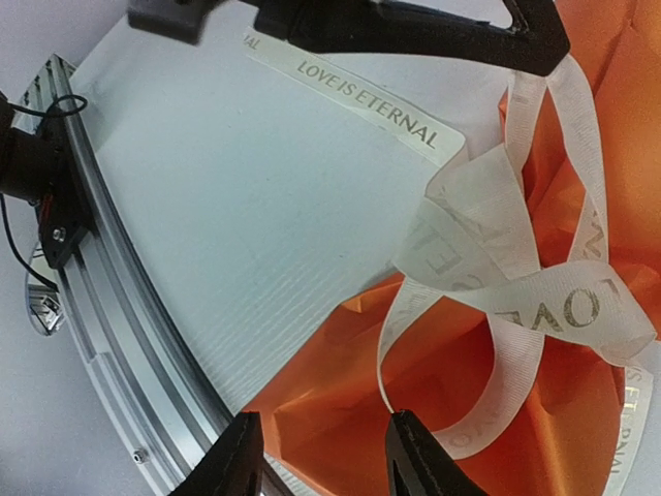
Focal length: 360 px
Which is farther away in this picture, the spot at (493, 405) or the spot at (537, 56)?
Looks like the spot at (493, 405).

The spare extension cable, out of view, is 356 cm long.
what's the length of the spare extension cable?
The spare extension cable is 356 cm long.

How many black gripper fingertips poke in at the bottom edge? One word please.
Two

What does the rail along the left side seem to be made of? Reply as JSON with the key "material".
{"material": "metal"}

What is the depth value of the cream ribbon at (516, 300) in centimetres? No need to be exact.
Looks like 8 cm.

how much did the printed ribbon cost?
The photo doesn't show what the ribbon cost, so I can't tell.

